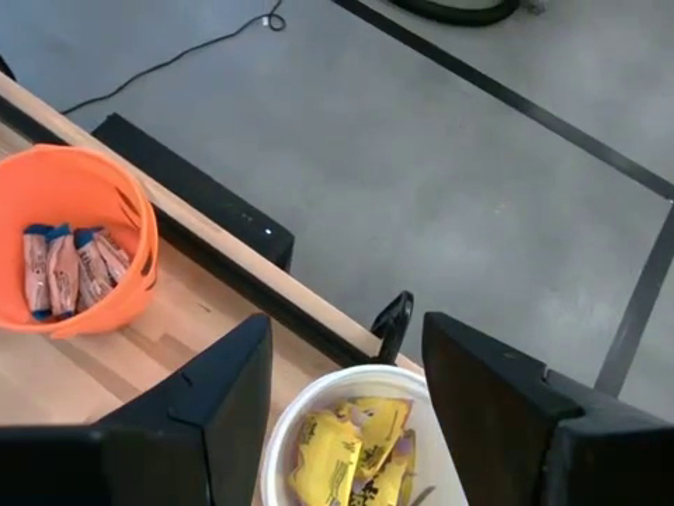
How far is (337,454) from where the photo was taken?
1.073 feet

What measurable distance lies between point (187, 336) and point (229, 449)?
14.96 inches

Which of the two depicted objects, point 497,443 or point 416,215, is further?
point 416,215

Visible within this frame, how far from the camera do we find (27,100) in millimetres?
476

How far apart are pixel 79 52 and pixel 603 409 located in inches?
74.05

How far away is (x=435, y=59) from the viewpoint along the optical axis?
5.655ft

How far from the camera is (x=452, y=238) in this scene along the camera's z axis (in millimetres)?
1465

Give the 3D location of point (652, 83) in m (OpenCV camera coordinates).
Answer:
(1.226, -0.660, 1.834)

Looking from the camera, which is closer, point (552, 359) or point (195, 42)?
point (552, 359)

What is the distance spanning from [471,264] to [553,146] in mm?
582

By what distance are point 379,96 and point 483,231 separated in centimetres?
59.7

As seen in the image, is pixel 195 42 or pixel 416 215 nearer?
pixel 416 215

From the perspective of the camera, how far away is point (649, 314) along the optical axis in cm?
146.8

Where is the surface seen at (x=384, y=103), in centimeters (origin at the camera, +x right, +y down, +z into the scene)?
(16.4, -52.8, 161.9)

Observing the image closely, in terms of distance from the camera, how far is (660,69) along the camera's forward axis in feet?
6.136

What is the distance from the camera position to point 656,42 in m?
1.920

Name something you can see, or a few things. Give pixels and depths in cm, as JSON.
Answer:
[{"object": "orange basket", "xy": [49, 238], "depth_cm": 39.1}]

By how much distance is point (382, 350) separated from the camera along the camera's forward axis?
1.366 feet
